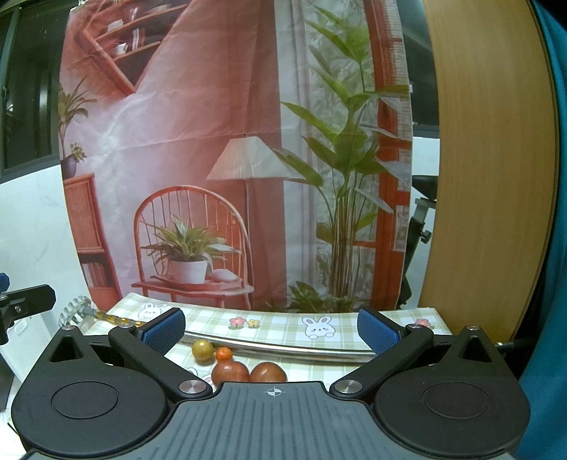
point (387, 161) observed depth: 69 centimetres
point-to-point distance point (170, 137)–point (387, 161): 65 centimetres
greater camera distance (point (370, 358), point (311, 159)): point (311, 159)
